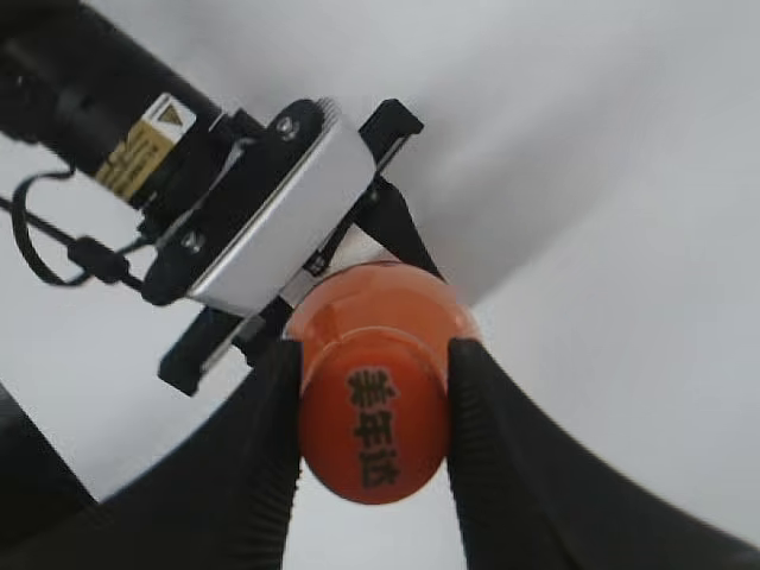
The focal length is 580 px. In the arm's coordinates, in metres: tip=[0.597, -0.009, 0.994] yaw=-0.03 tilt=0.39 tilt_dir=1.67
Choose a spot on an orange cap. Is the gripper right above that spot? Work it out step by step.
Orange cap: pixel (374, 385)
Going straight down, the gripper lands at: (376, 385)
Error right in the image ≈ 0.000 m
Error up in the image ≈ 0.003 m
Image right, in the arm's axes = (cos(yaw), sin(yaw)) = (cos(-0.03), sin(-0.03)) = (1.000, -0.030)
Image up, in the arm's axes = (-sin(yaw), cos(yaw)) = (0.030, 1.000)
Move = error right × image right + error up × image up = 0.000 × (1.000, -0.030) + 0.003 × (0.030, 1.000) = (0.000, 0.003) m
New position = tip + move = (0.597, -0.009) + (0.000, 0.003) = (0.597, -0.006) m
Length of the move = √(0.000² + 0.003²) = 0.003 m
Lined up (within 0.02 m)? 0.003 < 0.02, so yes
